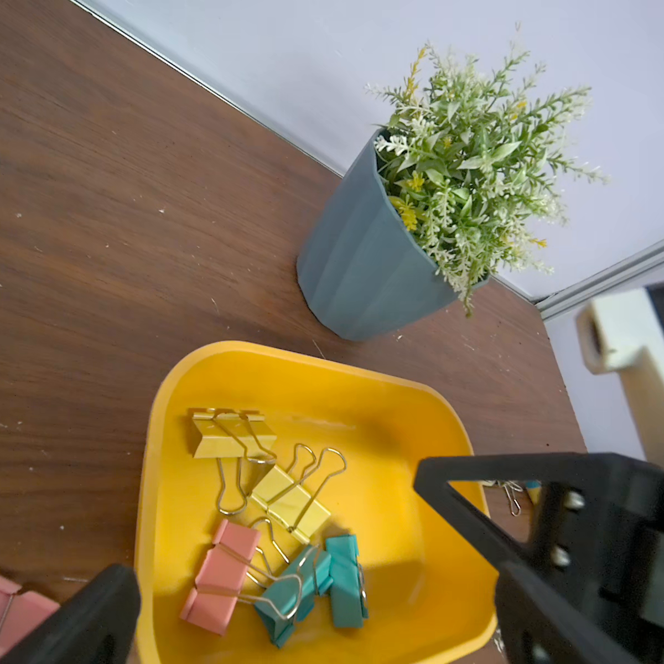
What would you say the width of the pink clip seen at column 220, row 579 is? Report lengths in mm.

25

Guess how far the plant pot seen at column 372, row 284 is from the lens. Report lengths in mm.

281

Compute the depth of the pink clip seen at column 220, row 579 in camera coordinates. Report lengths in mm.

203

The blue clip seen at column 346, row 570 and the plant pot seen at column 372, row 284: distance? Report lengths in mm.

187

